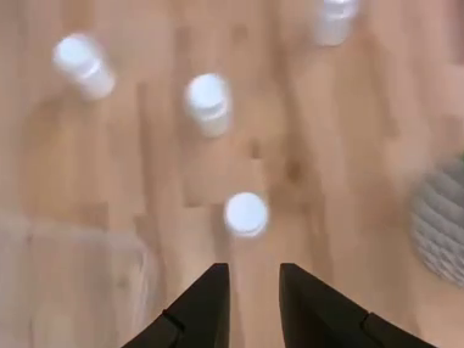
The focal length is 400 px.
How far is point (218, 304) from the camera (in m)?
0.080
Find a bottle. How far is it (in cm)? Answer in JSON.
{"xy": [246, 213], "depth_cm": 40.0}
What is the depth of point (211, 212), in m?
0.426
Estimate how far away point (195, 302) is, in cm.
7.9
